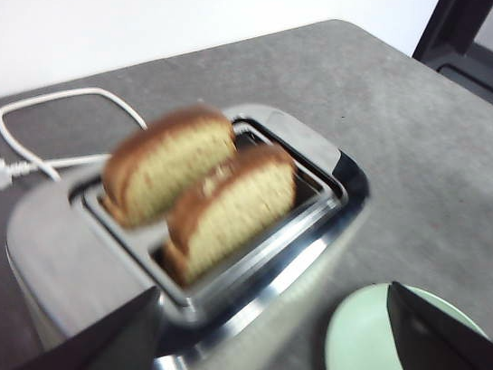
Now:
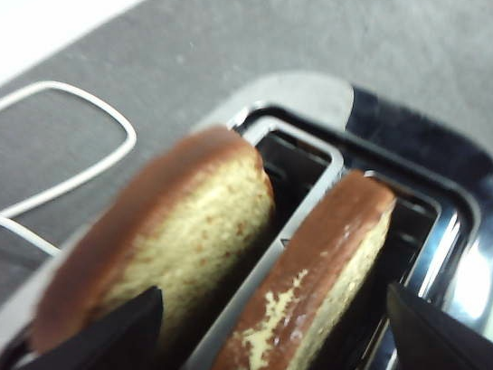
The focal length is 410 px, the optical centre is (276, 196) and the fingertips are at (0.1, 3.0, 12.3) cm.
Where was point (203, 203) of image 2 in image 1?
[198, 139]
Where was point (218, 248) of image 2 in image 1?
[197, 173]
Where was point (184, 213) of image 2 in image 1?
[189, 138]
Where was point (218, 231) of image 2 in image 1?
[201, 161]
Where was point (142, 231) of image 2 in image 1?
[170, 130]
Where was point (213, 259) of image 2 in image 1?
[194, 177]
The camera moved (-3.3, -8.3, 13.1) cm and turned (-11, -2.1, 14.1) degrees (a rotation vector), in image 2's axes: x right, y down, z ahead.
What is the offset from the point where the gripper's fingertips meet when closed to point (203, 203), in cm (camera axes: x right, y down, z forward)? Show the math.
Match in image 1: (198, 139)
Lens distortion: small
Corrected for the turn = (198, 139) rotated by (11, 2.1, -14.1) degrees = (189, 77)
Parallax in y = 77 - 203 = -126 px
Pixels from centre = 77 - 196 = -119 px
Depth = (focal length · move down - pixels from centre · move ahead) / parallax = (410 · (-8.3) - (-119) · 13.1) / (-126) = (-3403 - (-1558.9)) / (-126) = -1844.1 / (-126) = 14.6 cm
Right of the camera = (x - centre x) · depth / focal length = (203 - 276) · 14.6 / 410 = -2.6 cm
Down from the camera = (y - centre y) · depth / focal length = (203 - 196) · 14.6 / 410 = 0.2 cm
Offset = (right, down, depth) - fingertips = (-2.6, 0.2, 14.6) - (0.1, 3.0, 12.3) = (-2.7, -2.8, 2.3) cm
If I closed now, would that point be between the fingertips? no
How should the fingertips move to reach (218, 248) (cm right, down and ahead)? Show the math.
Match in image 1: (197, 173)
Lens distortion: small
Corrected for the turn = (197, 173) rotated by (11, 2.1, -14.1) degrees = (198, 112)
Parallax in y = 112 - 248 = -136 px
Pixels from centre = 112 - 196 = -84 px
Depth = (focal length · move down - pixels from centre · move ahead) / parallax = (410 · (-8.3) - (-84) · 13.1) / (-136) = (-3403 - (-1100.4)) / (-136) = -2302.6 / (-136) = 16.9 cm
Right of the camera = (x - centre x) · depth / focal length = (218 - 276) · 16.9 / 410 = -2.4 cm
Down from the camera = (y - centre y) · depth / focal length = (248 - 196) · 16.9 / 410 = 2.1 cm
Offset = (right, down, depth) - fingertips = (-2.4, 2.1, 16.9) - (0.1, 3.0, 12.3) = (-2.5, -0.9, 4.6) cm
If I closed now, would that point be between the fingertips? no
